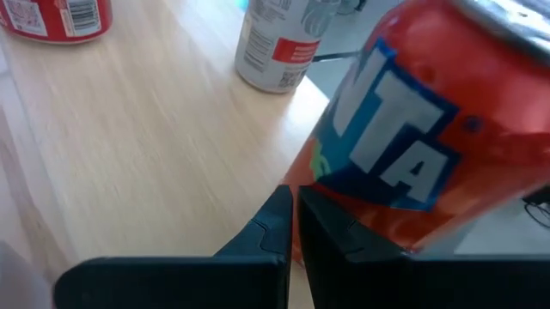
Is the spot at (297, 54) in front of the spot at (487, 186), as seen from the camera? Answer yes or no.
No
Tell me how far it is between the spot at (445, 206) and the spot at (156, 130). [centimeters] A rough figure will do. Leave out the unit.
15
Give an estimate of the distance between the spot at (487, 186) and the spot at (516, 241). [centimeters] A rough figure will do. Leave out the unit.
221
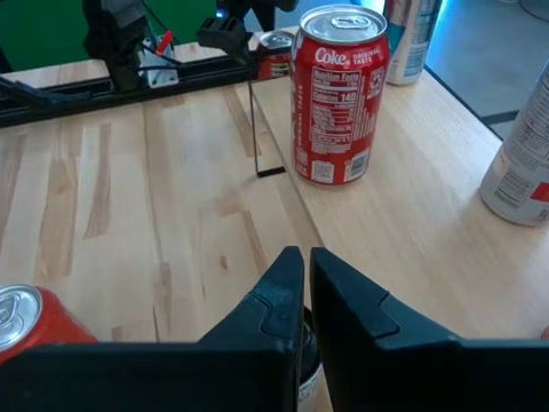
Is the spot at (66, 318) in front of the spot at (531, 150), as seen from the camera? Answer yes or no.
No
Tell me how far it is between the spot at (66, 318) and the spot at (102, 187). [centimeters] A rough figure will do. Leave out the unit.
27
Give an estimate of the distance between the spot at (447, 220) and the spot at (102, 201). [centimeters] A rough figure will do. Leave out the unit.
43
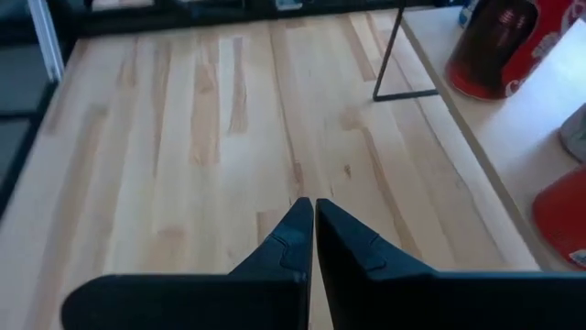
Is the spot at (177, 88) in front of the spot at (244, 148), as seen from the camera? Answer yes or no.
No
Tell me how far it is between the spot at (456, 24) and the spot at (520, 198). [centimeters] A rough figure will do. Leave out the unit.
22
Give an estimate of the distance between the spot at (270, 114) and the spot at (450, 192). [centimeters] A rough figure will do. Leave out the unit.
28
